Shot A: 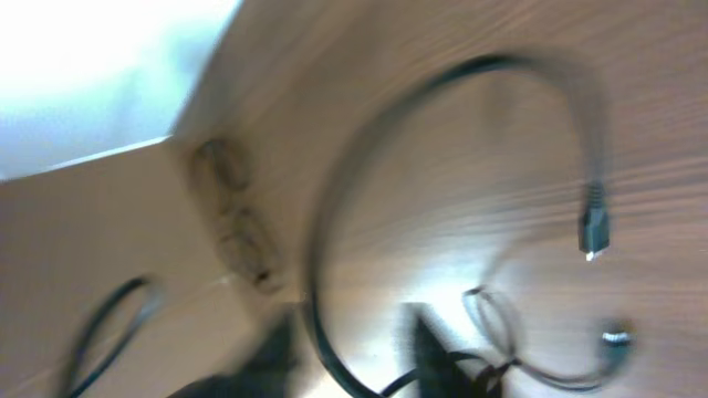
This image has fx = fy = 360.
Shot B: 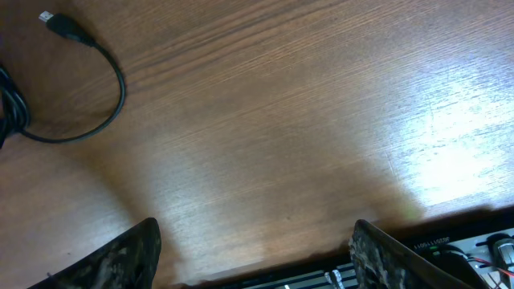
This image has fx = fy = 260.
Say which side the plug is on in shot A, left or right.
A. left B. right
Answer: B
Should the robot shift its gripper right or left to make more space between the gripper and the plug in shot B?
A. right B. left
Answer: A
